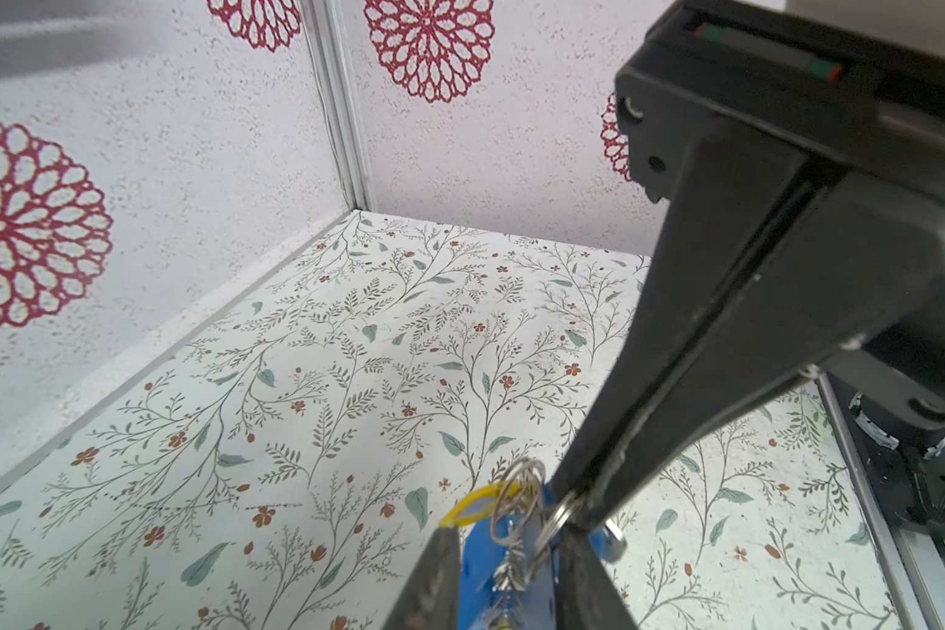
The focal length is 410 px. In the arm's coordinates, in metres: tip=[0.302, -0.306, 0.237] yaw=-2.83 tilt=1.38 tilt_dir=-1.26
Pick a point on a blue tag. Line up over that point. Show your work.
Blue tag: pixel (476, 571)
Where the gripper would land: (504, 549)
Offset right in the image: about -0.005 m
Offset up in the image: about -0.009 m
Image right, in the arm's axes = (cos(yaw), sin(yaw)) = (cos(-2.83), sin(-2.83)) = (-0.952, -0.307)
Image up, in the arm's axes = (-sin(yaw), cos(yaw)) = (0.307, -0.952)
Move = offset right * image right + offset up * image up = -0.005 * (-0.952, -0.307) + (-0.009) * (0.307, -0.952) = (0.002, 0.010) m
New position = tip + move = (0.302, -0.306) + (0.002, 0.010) = (0.304, -0.296) m
Length of the move = sqrt(0.002^2 + 0.010^2) = 0.010 m
Lined up already (within 0.02 m)? 0.010 < 0.02, so yes
